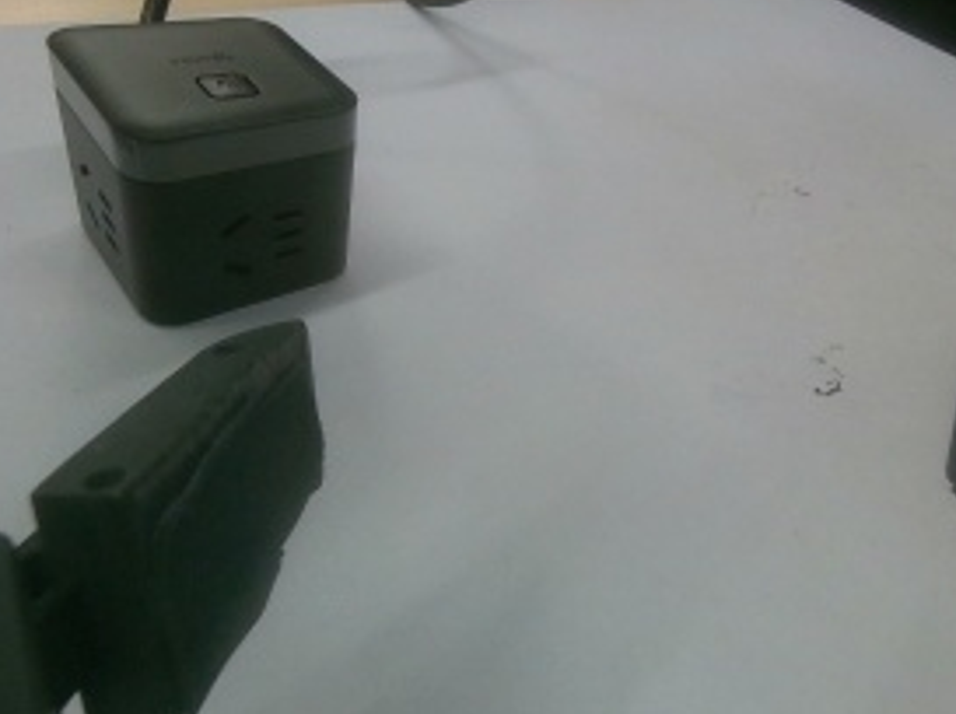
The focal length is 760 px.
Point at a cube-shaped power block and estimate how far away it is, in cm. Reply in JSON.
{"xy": [201, 166], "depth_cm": 17.5}
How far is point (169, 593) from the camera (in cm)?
5.6
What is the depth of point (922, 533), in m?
0.203
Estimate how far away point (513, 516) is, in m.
0.177
